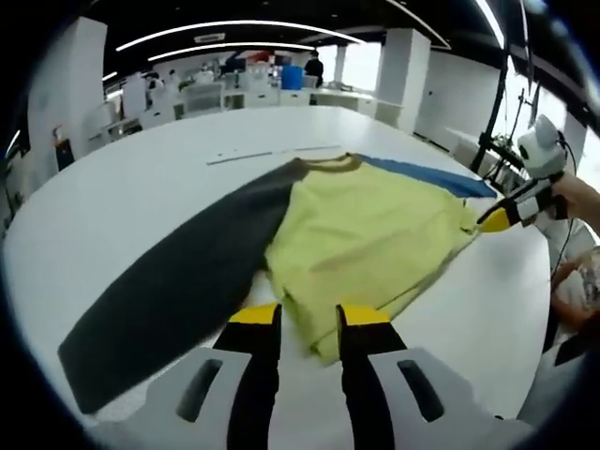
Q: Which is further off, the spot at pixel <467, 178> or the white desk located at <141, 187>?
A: the spot at pixel <467, 178>
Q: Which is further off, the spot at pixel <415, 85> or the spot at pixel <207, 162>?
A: the spot at pixel <415, 85>
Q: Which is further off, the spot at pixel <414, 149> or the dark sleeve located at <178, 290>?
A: the spot at pixel <414, 149>
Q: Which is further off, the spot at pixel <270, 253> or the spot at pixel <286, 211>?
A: the spot at pixel <286, 211>
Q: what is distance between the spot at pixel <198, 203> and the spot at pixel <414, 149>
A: about 23.3 in
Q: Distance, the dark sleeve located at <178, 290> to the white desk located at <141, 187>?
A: about 9.6 in
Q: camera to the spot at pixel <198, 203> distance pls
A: about 9.2 in
